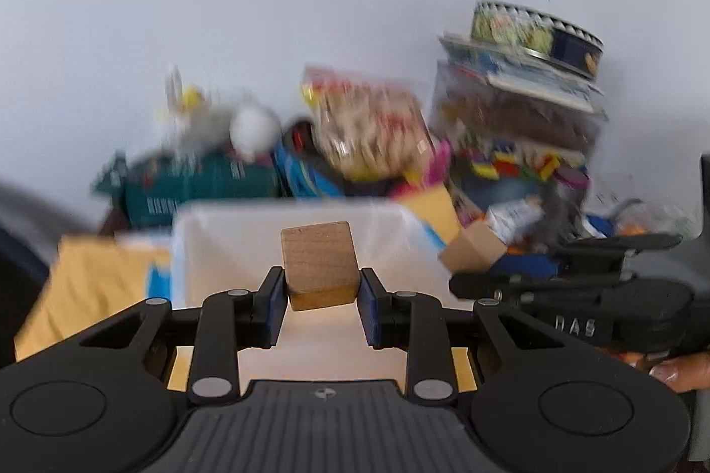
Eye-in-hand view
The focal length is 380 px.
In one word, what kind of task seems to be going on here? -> Manipulation
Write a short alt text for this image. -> A black gripper grasps a wooden cube near a white bin, with clutter behind.
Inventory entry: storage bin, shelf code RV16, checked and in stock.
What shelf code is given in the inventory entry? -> RV16
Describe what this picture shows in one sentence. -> A black gripper holds a wooden cube in front of a white bin, with another gripper holding a block at the right and a blurry pile of packages and containers behind.
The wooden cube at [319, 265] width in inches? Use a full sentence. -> The wooden cube at [319, 265] has a width of 1 in.
